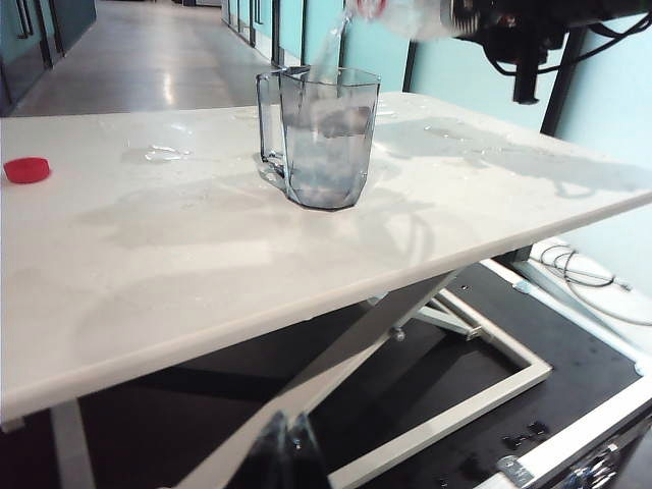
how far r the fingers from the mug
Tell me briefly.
From the fingertips, the distance to the mug comes to 28.7 cm.

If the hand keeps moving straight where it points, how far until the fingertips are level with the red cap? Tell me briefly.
The gripper's remaining advance to be level with the red cap is 30.2 cm.

